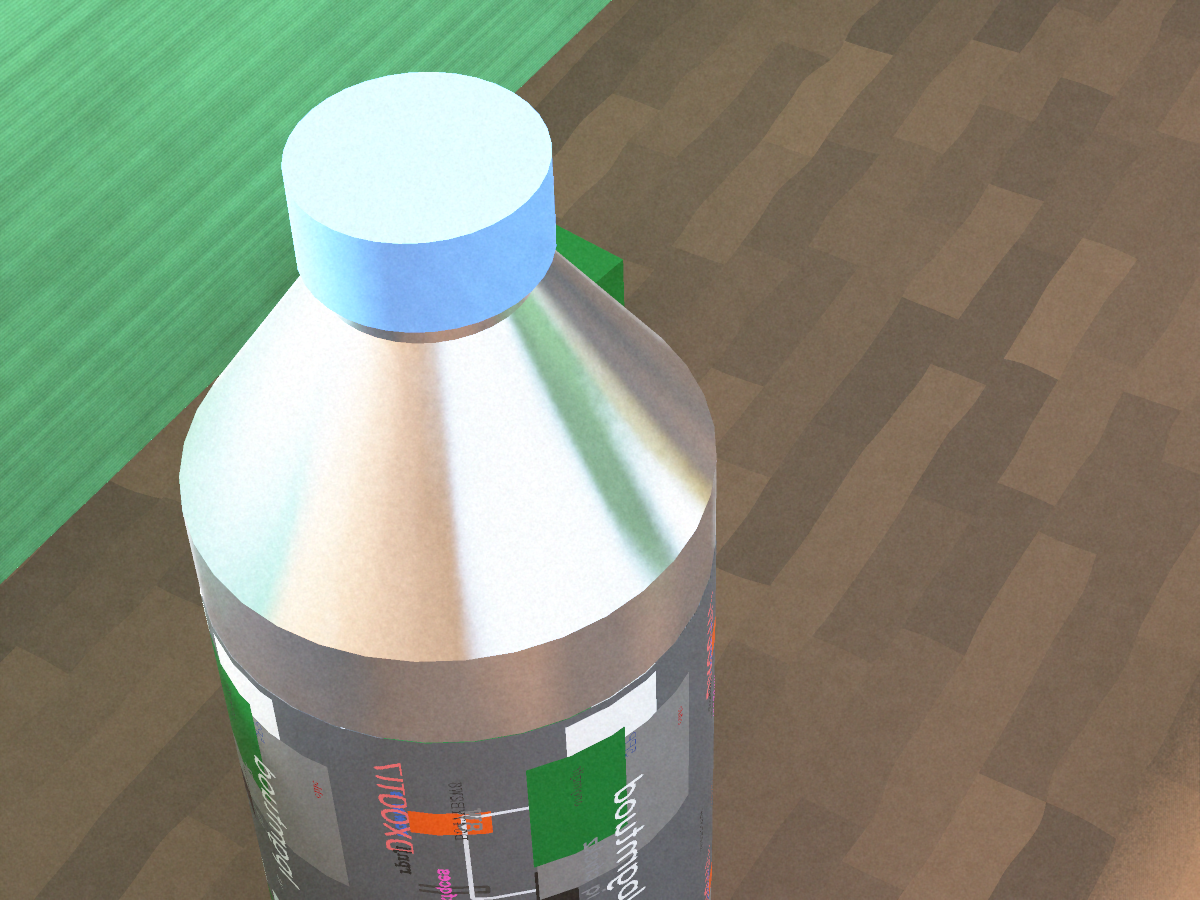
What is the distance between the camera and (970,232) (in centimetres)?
48.5

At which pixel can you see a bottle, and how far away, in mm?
(457, 532), 267 mm

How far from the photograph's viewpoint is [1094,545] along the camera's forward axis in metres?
0.42

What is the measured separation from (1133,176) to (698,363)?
0.355 feet

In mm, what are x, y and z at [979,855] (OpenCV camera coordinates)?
(61, 66, 379)

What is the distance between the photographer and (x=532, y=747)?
285 mm

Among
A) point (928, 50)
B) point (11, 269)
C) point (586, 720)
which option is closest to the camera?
point (586, 720)

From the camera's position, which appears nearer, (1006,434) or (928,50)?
(1006,434)

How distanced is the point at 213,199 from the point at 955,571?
153 millimetres

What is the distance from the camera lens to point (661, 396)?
0.28 m

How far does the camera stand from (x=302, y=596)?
0.27 metres

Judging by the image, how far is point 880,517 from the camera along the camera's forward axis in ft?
1.41

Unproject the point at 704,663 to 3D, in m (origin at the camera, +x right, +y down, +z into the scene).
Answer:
(0.014, 0.028, 0.308)

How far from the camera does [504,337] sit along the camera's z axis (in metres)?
0.27

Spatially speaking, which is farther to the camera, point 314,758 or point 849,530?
point 849,530

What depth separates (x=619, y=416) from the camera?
276mm

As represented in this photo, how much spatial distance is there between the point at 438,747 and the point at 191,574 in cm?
15.4

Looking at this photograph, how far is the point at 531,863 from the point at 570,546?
53 millimetres
